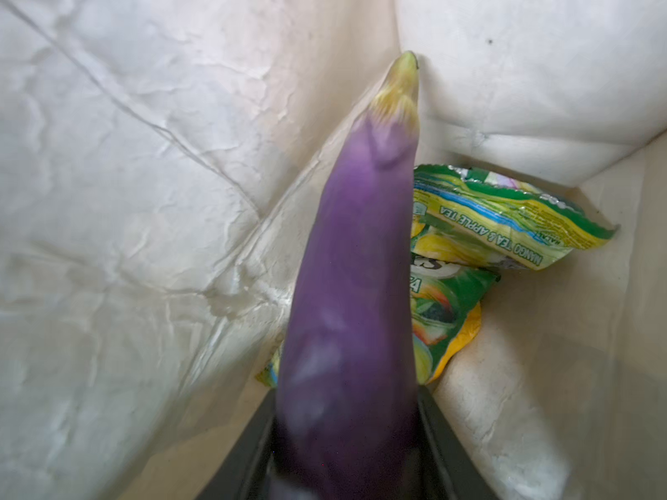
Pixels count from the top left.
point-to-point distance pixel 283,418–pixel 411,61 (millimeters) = 122
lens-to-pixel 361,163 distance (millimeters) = 85
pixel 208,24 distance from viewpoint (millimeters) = 84
